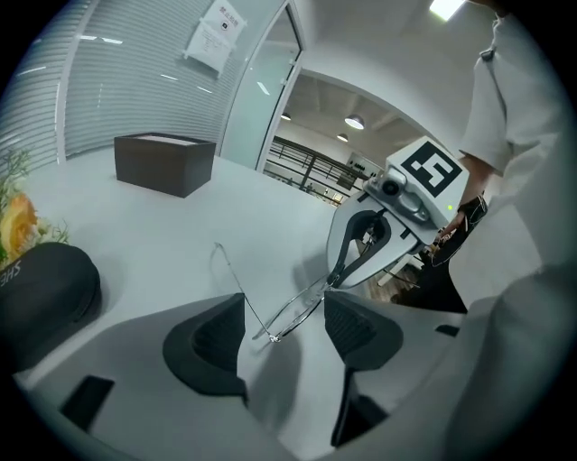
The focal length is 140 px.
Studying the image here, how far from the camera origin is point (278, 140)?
2.002 metres

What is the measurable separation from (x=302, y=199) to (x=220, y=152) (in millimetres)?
1101

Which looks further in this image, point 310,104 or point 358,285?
point 310,104

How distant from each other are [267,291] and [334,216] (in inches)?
4.55

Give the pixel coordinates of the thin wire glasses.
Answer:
[291,312]

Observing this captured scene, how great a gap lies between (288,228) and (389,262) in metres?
0.187

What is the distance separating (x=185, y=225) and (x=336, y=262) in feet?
0.680

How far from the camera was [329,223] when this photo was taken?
0.372 m

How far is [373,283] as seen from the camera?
1.593 metres

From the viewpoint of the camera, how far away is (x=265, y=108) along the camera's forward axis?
1.366 metres

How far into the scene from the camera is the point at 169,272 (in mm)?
114

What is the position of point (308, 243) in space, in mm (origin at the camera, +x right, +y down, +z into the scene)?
(38, 24, 257)

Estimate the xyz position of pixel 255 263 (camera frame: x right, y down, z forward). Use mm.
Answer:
(-44, 44, 174)

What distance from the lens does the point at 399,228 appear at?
12.6 centimetres

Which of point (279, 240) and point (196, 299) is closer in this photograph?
point (196, 299)

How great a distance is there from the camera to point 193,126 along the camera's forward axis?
661 millimetres

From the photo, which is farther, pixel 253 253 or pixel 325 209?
pixel 325 209

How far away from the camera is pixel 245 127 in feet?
4.047
